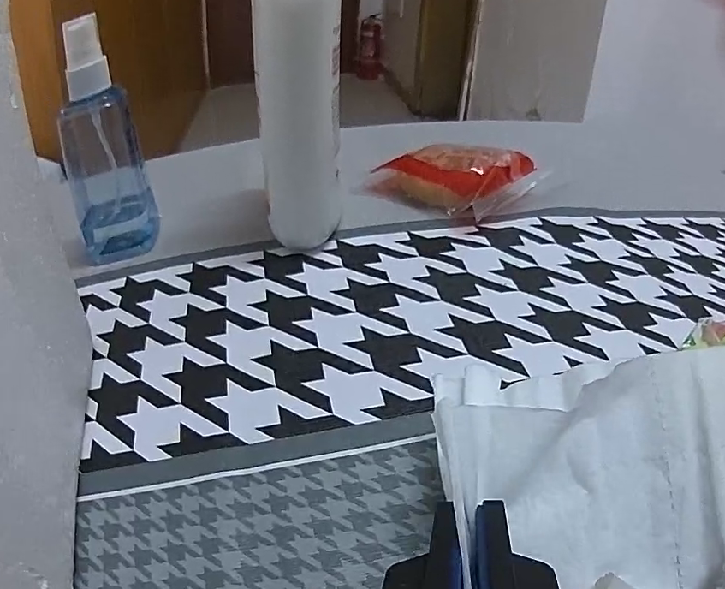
The range from the camera to the glossy plastic pump bottle @ (299, 85) is 20.7 cm.
Seen from the camera, the point at (570, 554) lies at a depth of 11.1 cm.
The point at (322, 437) lies at a distance from the glossy plastic pump bottle @ (299, 85) of about 14.0 cm.
The z-distance from the camera to the point at (519, 113) is 156.7 cm.
Measured from the camera, the point at (707, 45) is 108.3 cm away.
The straight-line distance between the point at (401, 452) and the point at (145, 289) is 15.1 cm.
In camera coordinates, the point at (133, 584) has a depth of 12.6 cm.
The estimated distance from the point at (133, 584) to the point at (519, 113) is 168.1 cm.
